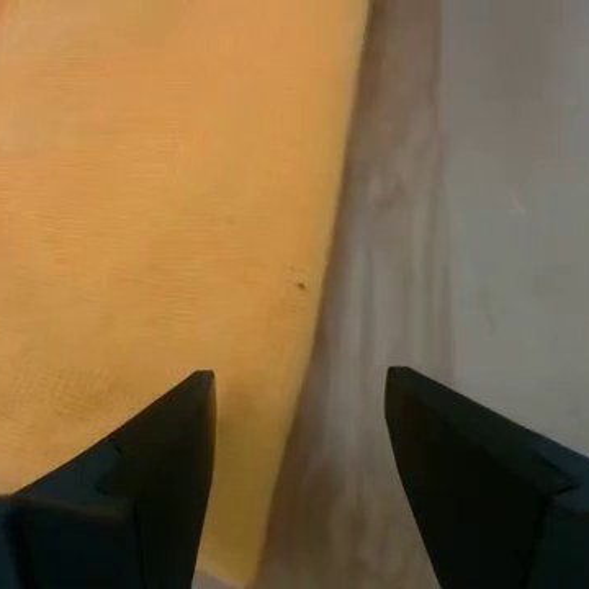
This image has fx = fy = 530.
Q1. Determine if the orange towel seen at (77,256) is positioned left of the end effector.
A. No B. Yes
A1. B.

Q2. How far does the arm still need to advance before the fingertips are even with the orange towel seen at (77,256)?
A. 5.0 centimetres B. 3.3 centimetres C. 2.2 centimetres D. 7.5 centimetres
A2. A.

